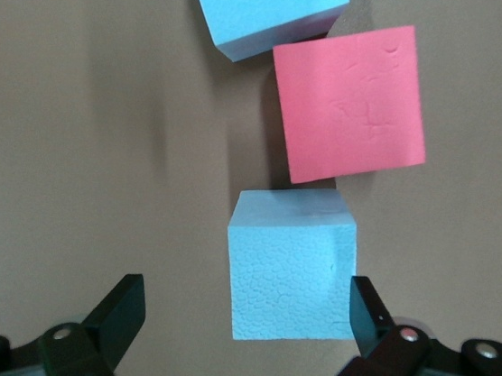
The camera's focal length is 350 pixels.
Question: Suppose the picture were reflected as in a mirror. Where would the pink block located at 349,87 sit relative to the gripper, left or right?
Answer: left

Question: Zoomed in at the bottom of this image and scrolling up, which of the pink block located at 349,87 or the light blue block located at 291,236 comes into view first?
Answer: the light blue block

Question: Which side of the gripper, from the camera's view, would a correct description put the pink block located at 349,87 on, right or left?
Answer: right

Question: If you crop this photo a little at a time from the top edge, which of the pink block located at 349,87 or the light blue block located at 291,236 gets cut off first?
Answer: the pink block

